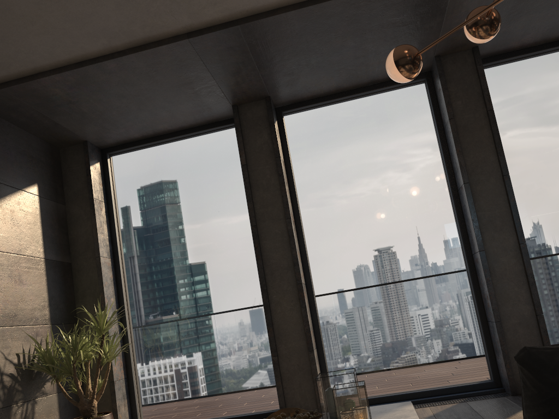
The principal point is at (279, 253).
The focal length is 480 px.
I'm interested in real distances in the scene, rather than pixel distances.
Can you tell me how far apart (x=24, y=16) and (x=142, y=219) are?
2249 mm

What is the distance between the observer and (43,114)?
4.23 m

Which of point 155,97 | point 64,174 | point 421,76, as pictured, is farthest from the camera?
point 64,174

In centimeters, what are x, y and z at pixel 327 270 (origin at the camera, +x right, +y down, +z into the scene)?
(46, 16, 459)

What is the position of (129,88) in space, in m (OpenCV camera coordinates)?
(-1.26, -1.38, 4.03)

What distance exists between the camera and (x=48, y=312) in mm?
4300

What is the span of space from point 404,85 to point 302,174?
4.28 feet

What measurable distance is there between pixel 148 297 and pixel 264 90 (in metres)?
2.32

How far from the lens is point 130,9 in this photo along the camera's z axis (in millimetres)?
3167

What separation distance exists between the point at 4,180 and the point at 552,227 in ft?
15.6

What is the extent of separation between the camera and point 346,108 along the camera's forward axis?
15.5 ft

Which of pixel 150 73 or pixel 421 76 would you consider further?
pixel 421 76

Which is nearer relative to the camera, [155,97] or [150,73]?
[150,73]

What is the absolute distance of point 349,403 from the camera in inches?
86.7

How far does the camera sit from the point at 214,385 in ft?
15.3

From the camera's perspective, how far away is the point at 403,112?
4637 millimetres

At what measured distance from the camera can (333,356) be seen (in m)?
4.49

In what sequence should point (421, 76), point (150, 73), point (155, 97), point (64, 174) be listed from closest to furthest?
1. point (150, 73)
2. point (155, 97)
3. point (421, 76)
4. point (64, 174)

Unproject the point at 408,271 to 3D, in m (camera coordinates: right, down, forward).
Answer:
(1.19, 0.16, 4.46)

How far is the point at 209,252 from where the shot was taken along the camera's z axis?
482 cm

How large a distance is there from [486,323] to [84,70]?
3.91m

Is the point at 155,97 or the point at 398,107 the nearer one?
the point at 155,97

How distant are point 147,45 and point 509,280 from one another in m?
3.43
